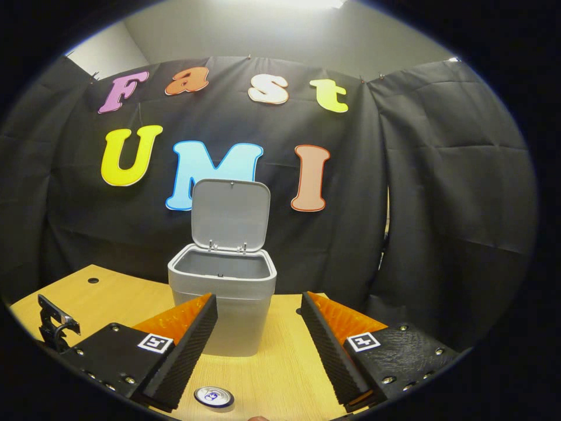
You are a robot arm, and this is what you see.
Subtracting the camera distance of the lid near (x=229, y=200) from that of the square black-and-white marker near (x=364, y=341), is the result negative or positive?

negative

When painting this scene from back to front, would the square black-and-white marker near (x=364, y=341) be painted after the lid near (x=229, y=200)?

yes

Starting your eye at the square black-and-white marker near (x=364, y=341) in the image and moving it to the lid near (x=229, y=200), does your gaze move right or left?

left

